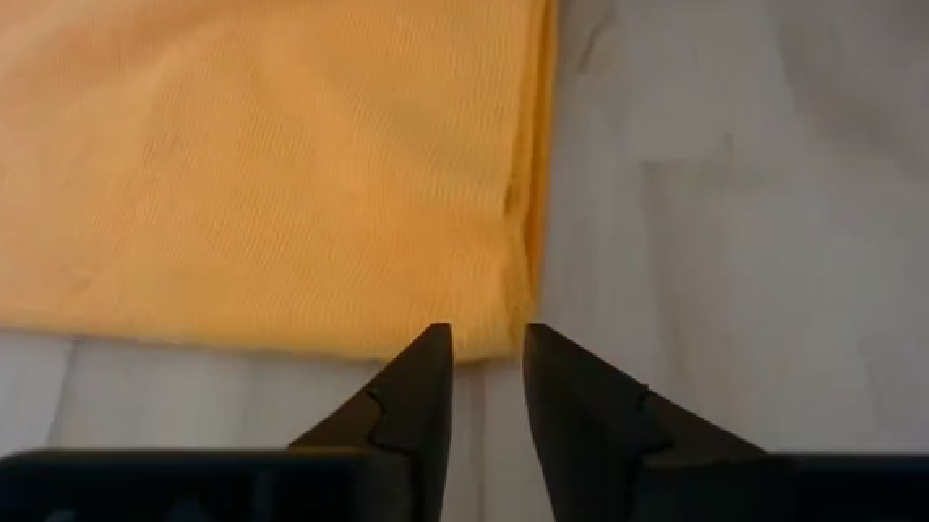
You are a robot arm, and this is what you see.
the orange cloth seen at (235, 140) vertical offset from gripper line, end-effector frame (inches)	up: 1.3
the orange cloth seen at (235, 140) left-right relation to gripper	left
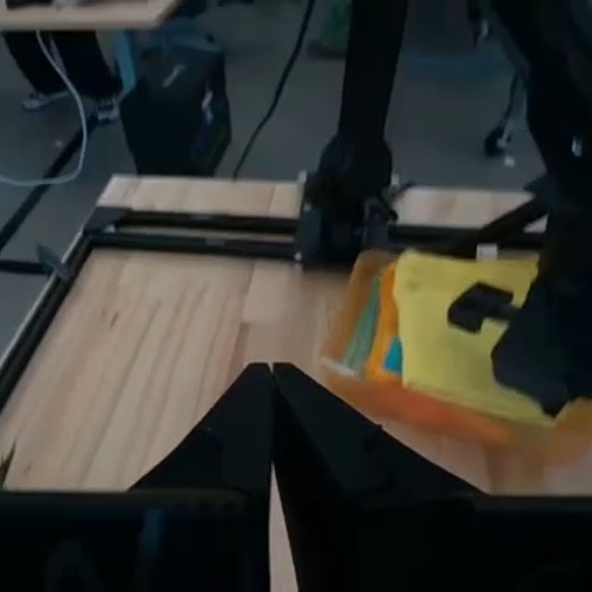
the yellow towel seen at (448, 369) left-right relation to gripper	right
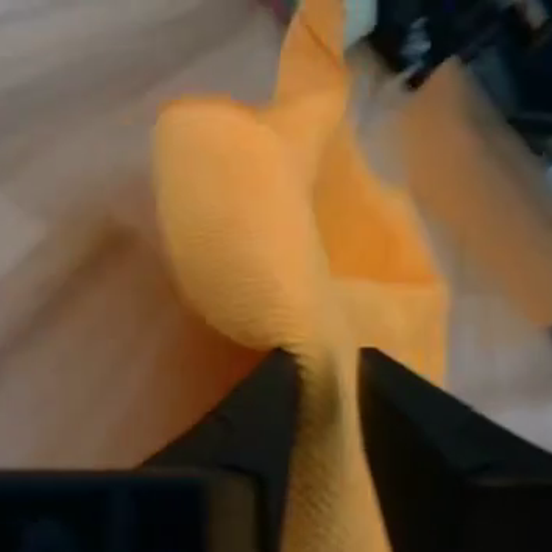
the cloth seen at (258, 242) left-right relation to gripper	left
